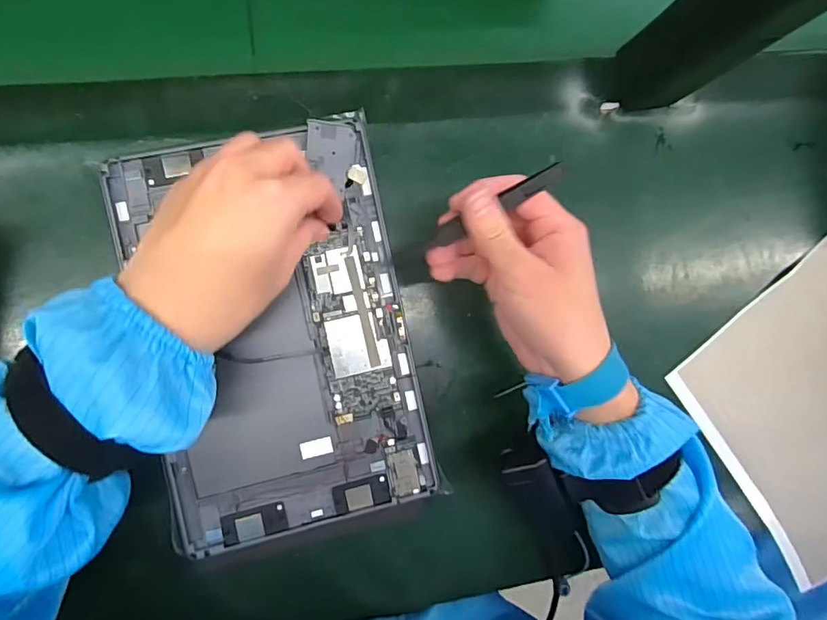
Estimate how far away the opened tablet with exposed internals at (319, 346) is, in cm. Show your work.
Endpoints: (216, 139), (293, 535)
Real size: about 26.1 cm
Size in the image = sqrt((293 - 216)^2 + (535 - 139)^2) = 403 px
Focal length: about 500 px
Distance = focal length * real size / size in the image = 500 * 26.1 / 403 = 32.4 cm
